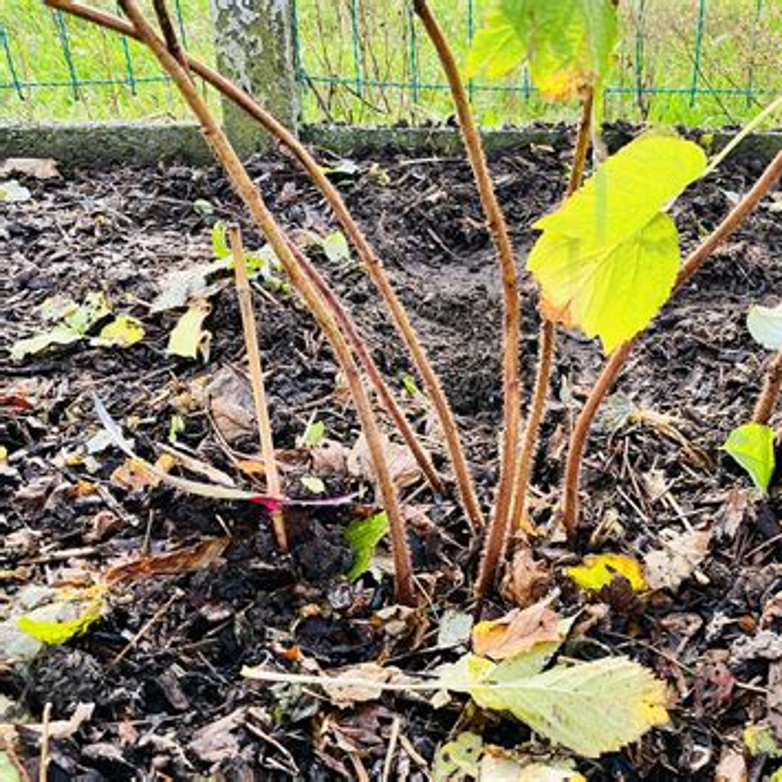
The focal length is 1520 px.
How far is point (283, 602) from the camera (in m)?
0.85
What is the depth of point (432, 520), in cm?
92.9
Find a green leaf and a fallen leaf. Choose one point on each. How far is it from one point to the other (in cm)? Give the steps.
Green leaf: at (571, 701), depth ≈ 76.4 cm
Fallen leaf: at (170, 562), depth ≈ 86.0 cm
Difference across the image ≈ 23.2 cm
Depth difference = 86.0 - 76.4 = 9.6 cm
Straight-line distance = √(difference across the image² + depth difference²) = √(23.2² + 9.6²) = 25.1 cm
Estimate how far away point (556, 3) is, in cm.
57.2
